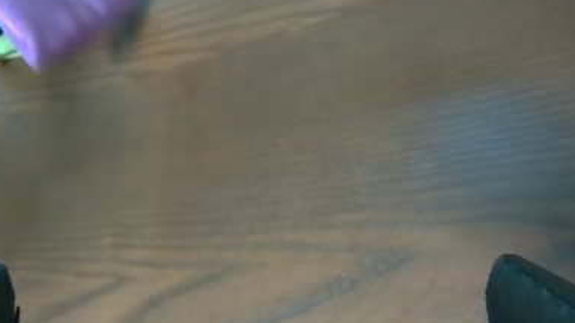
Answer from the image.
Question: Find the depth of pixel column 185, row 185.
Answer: Roughly 354 millimetres from the viewpoint.

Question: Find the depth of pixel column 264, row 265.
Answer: Roughly 303 millimetres from the viewpoint.

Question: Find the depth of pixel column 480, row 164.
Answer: Roughly 272 millimetres from the viewpoint.

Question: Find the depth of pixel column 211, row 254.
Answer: Roughly 321 millimetres from the viewpoint.

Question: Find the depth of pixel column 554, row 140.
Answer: Roughly 262 millimetres from the viewpoint.

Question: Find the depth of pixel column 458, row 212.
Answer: Roughly 268 millimetres from the viewpoint.

